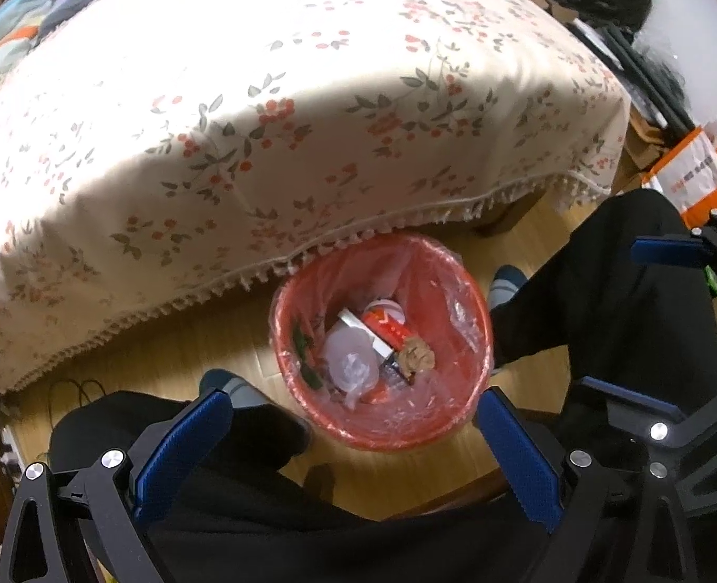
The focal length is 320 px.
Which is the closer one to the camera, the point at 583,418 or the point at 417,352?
the point at 583,418

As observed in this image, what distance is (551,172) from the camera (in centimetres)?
39.9

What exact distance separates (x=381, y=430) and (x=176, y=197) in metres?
0.38

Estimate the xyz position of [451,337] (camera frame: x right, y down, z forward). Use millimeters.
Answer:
(148, 71, 494)

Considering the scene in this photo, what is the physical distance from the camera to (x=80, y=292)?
0.28 meters

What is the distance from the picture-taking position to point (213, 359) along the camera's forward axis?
0.68 metres

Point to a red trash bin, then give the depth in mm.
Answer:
(474, 329), 438 mm

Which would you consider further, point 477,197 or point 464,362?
point 464,362

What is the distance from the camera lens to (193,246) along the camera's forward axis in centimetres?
30.4

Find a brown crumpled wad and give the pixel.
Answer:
(417, 359)

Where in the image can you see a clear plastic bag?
[352,364]

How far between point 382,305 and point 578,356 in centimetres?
43.0

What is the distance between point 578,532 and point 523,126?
0.37 metres

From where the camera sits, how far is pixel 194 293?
392mm

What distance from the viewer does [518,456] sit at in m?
0.08

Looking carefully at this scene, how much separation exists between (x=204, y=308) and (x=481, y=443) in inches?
28.65

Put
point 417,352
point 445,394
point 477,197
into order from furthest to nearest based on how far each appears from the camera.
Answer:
point 417,352 → point 445,394 → point 477,197

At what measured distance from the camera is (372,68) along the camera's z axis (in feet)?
0.70

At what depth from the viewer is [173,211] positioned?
24.9cm

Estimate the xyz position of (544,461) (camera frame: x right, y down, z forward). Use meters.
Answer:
(0.050, 0.044, 0.067)

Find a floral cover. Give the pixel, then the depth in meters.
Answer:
(223, 120), 0.200 meters
